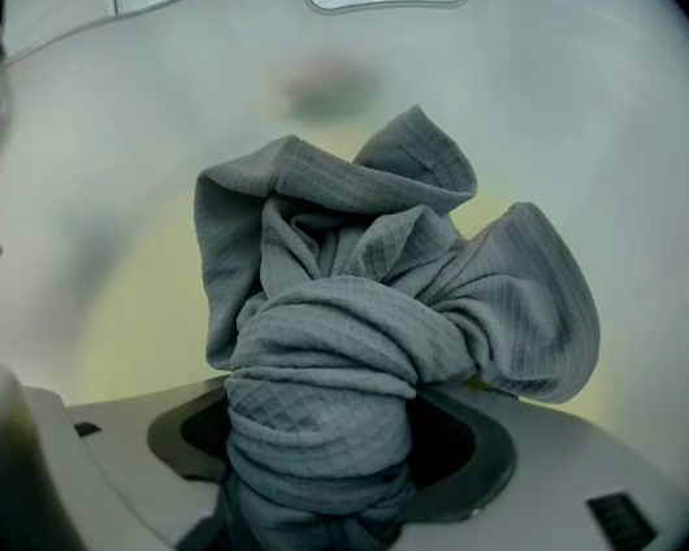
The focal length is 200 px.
Guess how far the spot at <199, 115> is from the lens. Round it.
25 inches
What depth would a depth sensor at the camera report for the spot at <278, 111>? Round it.
19 inches
From this vantage point, how far off is the spot at <242, 116>? Round it.
22 inches
How far away from the viewer does the spot at <142, 311> sit? Round it.
12 inches
What's the spatial distance between the spot at <250, 121> and the spot at <278, 111>? Round it.
6 inches
So how far away from us is the spot at <250, 121> in this picture? Round it.
22 inches
Please give distance of the spot at <242, 116> from the spot at <142, 311>. Round it.
29 inches
